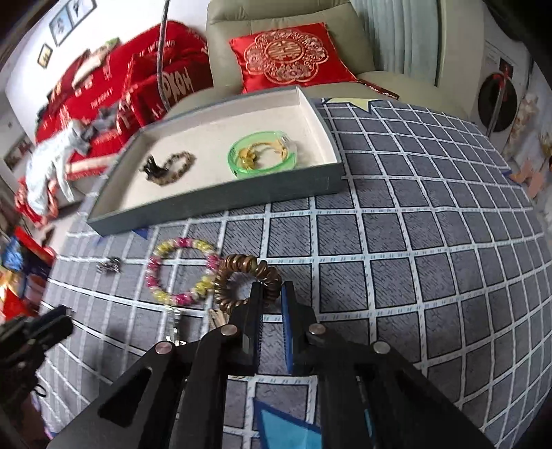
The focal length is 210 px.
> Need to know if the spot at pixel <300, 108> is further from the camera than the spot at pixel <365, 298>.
Yep.
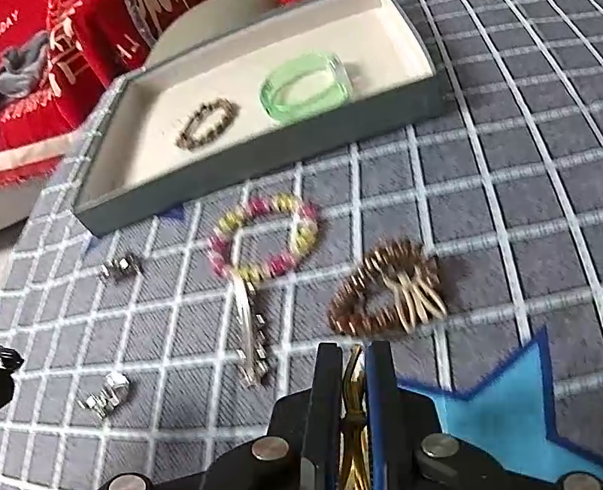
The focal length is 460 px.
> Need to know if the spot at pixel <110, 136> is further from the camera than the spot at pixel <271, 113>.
Yep.
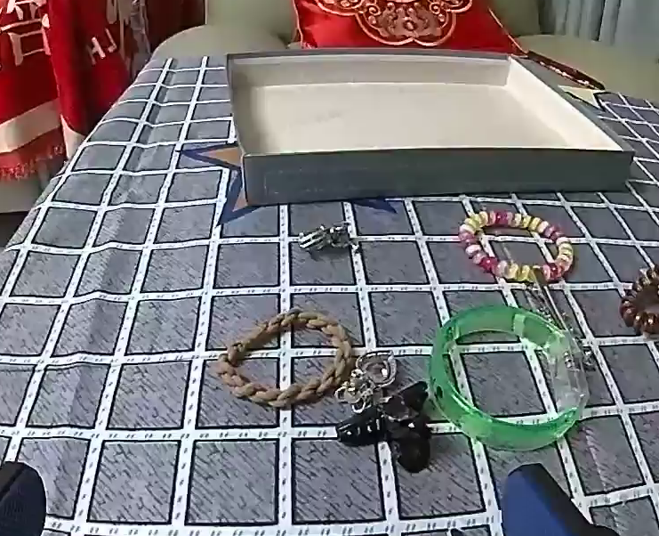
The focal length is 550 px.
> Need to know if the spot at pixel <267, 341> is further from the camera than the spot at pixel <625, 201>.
Nope.
